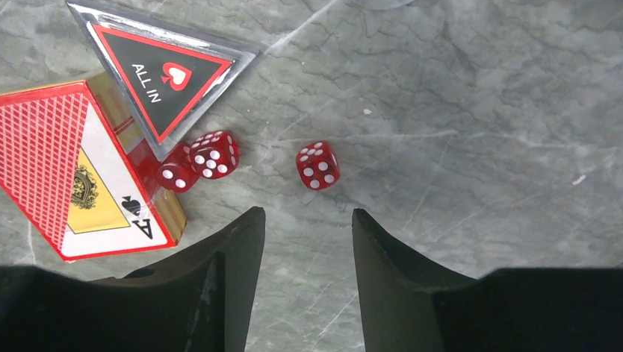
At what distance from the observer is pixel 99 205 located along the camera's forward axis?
6.26 inches

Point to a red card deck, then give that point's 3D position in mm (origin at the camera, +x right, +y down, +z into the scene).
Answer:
[71,175], at (-110, 0, 150)

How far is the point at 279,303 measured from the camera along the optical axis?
23.5 cm

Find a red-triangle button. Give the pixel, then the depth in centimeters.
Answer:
(166, 78), 13.7 centimeters

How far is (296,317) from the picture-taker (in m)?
0.244

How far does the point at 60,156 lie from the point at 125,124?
32 mm

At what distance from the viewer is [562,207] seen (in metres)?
0.188

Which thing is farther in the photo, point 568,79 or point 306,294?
point 306,294

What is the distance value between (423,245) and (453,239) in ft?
0.060

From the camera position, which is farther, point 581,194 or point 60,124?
point 581,194

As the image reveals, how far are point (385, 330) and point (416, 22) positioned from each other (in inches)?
4.74

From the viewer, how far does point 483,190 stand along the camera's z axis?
18.1cm

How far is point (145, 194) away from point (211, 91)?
60mm

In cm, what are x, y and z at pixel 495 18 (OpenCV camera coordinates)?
(7.7, -6.6, 13.2)

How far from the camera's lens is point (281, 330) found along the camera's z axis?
0.829 feet

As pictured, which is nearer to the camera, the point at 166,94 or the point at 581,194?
the point at 166,94

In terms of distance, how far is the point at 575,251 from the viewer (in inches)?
8.19

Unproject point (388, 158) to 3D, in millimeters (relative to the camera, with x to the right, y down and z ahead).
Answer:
(40, -9, 169)

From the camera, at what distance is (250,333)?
0.255 m

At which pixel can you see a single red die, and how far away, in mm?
(318, 165), 152 mm
